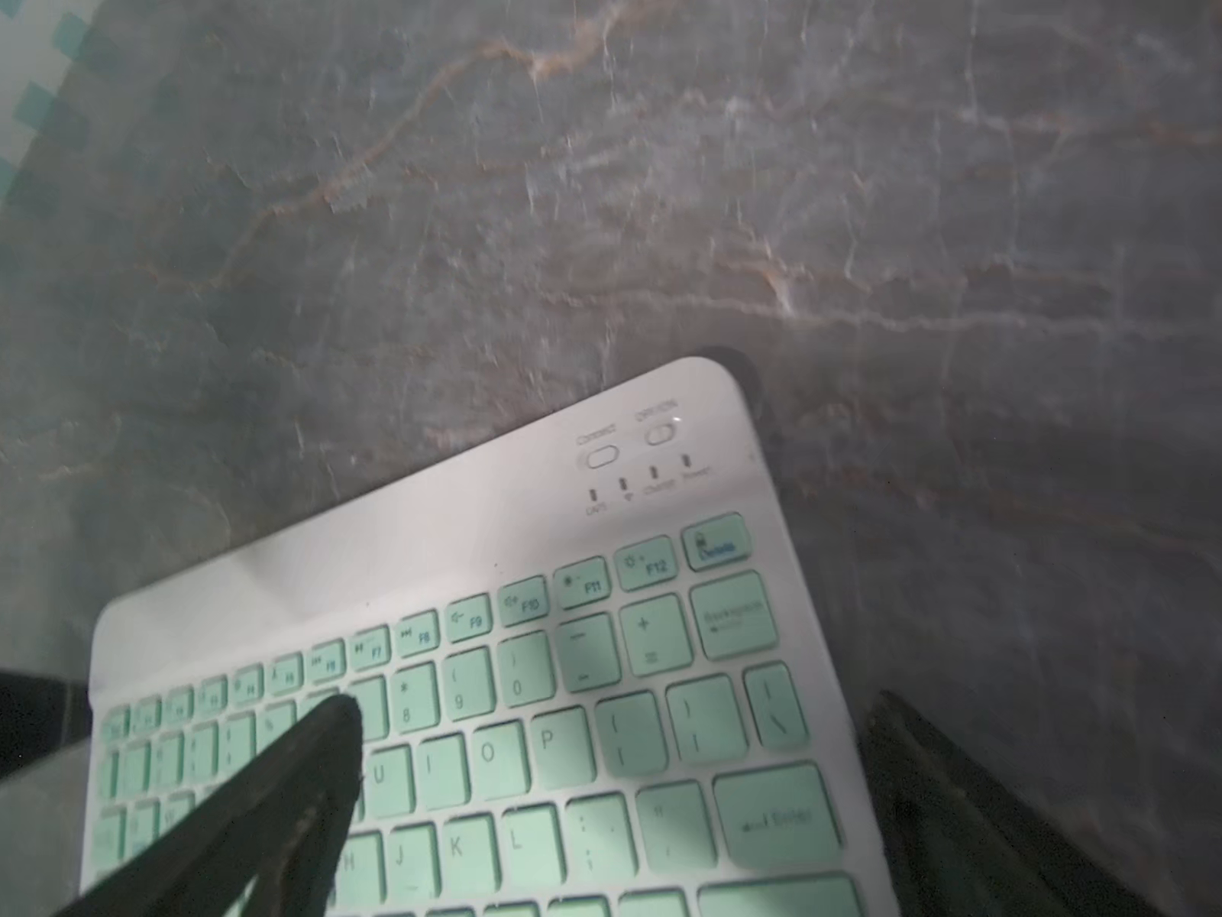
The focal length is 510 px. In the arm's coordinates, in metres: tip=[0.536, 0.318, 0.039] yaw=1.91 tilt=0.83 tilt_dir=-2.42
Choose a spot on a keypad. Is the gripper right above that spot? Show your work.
Keypad: pixel (533, 708)
Going straight down, the gripper lands at: (646, 720)
Error right in the picture ≈ -0.028 m
Error up in the picture ≈ 0.000 m
Picture right, in the arm's axes = (cos(yaw), sin(yaw)) = (cos(1.91), sin(1.91)) = (-0.333, 0.943)
Picture up, in the arm's axes = (-sin(yaw), cos(yaw)) = (-0.943, -0.333)
Move = error right × picture right + error up × picture up = -0.028 × (-0.333, 0.943) + 0.000 × (-0.943, -0.333) = (0.009, -0.026) m
Goal = tip + move = (0.536, 0.318) + (0.009, -0.026) = (0.545, 0.292) m
Length of the move = √(0.009² + (-0.026)²) = 0.028 m
Lined up (within 0.02 m)? 0.028 ≥ 0.02, so no
